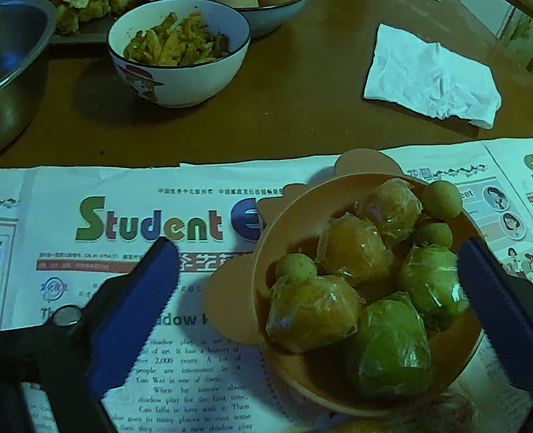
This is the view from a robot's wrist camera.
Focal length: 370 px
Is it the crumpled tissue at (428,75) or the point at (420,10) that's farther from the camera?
the point at (420,10)
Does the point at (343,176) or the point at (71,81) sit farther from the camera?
The point at (71,81) sits farther back.
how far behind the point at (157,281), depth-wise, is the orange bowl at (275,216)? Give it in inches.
My estimate is 4 in.
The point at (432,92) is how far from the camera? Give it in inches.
13 in from the camera.
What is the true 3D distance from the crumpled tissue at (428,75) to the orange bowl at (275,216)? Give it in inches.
About 11 in, straight-line.
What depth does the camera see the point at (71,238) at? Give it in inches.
8 in or so.
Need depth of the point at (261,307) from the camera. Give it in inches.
Close to 7 in.
